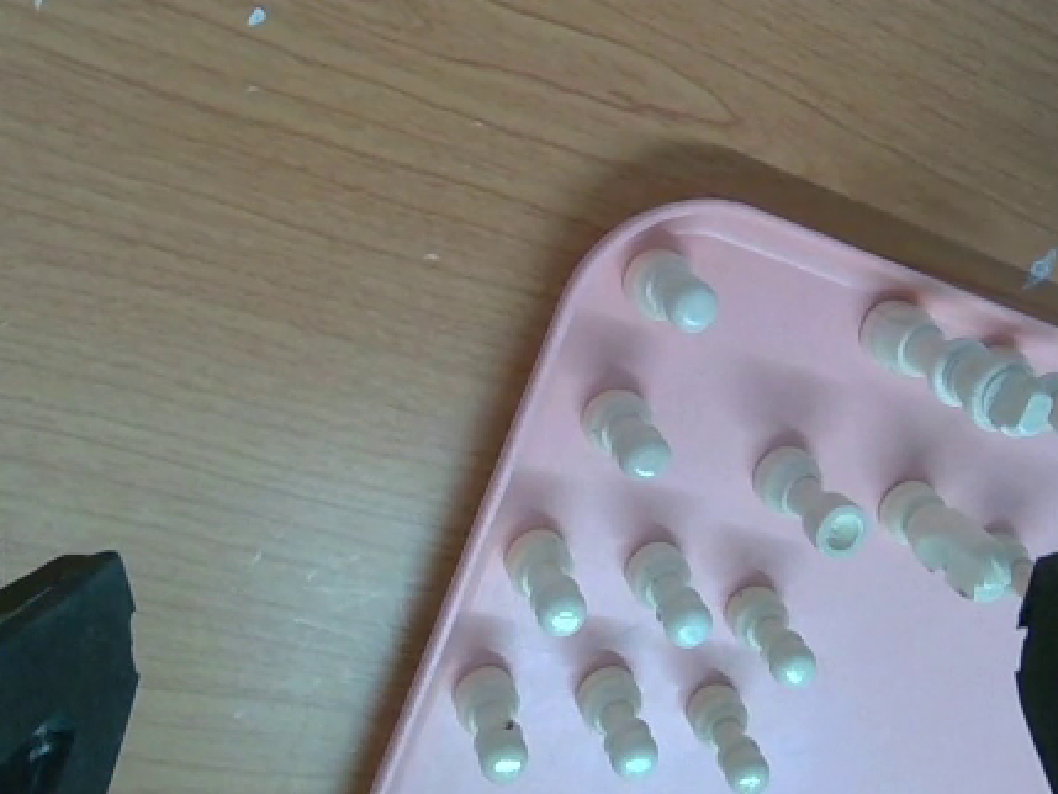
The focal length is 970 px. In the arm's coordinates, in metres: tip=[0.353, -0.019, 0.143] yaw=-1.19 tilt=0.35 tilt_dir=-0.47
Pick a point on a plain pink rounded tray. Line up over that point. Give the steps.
Plain pink rounded tray: at (906, 753)
Where the gripper would land: (426, 304)
Gap right in the picture: about 0.134 m
Gap up in the picture: about -0.144 m
Picture right, in the arm's axes = (cos(yaw), sin(yaw)) = (cos(-1.19), sin(-1.19)) = (0.372, -0.928)
Picture up, in the arm's axes = (-sin(yaw), cos(yaw)) = (0.928, 0.372)
Move = gap right * picture right + gap up * picture up = 0.134 * (0.372, -0.928) + (-0.144) * (0.928, 0.372) = (-0.084, -0.178) m
New position = tip + move = (0.353, -0.019) + (-0.084, -0.178) = (0.269, -0.197) m
Length of the move = sqrt((-0.084)^2 + (-0.178)^2) = 0.197 m
Lined up to begin with (within 0.02 m)? 0.197 >= 0.02, so no
